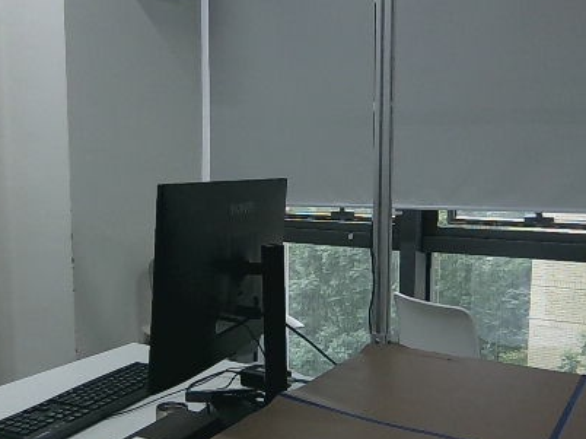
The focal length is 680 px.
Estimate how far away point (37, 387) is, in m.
1.460
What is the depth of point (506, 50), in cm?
235.9
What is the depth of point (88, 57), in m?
2.373
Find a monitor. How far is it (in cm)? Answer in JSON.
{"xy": [217, 229], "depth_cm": 114.7}
